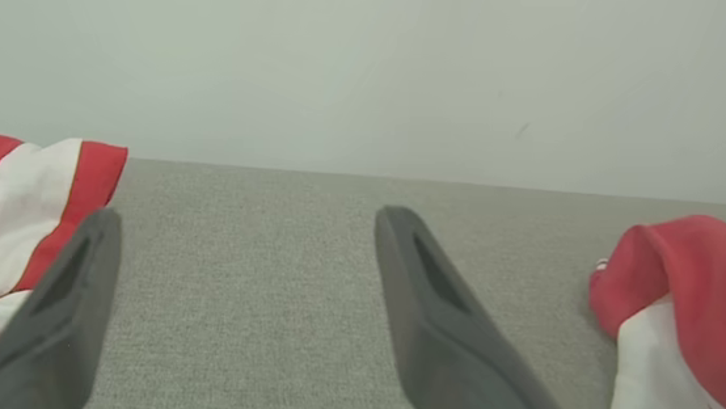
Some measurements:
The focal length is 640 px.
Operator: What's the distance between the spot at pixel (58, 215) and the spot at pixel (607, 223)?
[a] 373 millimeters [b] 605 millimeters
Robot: a
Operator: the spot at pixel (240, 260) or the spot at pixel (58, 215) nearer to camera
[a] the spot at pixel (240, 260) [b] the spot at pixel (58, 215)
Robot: b
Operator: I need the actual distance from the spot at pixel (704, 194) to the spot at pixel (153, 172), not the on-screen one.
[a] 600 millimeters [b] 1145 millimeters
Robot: a
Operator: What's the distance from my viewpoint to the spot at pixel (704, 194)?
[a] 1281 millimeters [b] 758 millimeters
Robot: b
